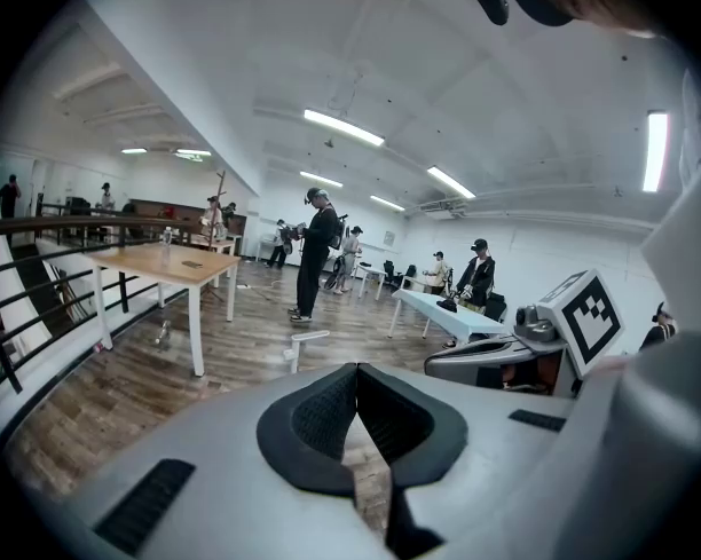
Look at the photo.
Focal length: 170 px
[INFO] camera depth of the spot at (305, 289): 7.1ft
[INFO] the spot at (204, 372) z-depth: 3.3ft
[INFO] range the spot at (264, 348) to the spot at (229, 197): 18.5ft
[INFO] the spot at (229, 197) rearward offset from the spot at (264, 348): 10.5ft
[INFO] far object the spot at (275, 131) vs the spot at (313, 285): the spot at (275, 131)
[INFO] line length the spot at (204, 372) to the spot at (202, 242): 6.9ft
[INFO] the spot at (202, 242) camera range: 7.1ft
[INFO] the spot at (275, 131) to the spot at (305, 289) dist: 12.9ft
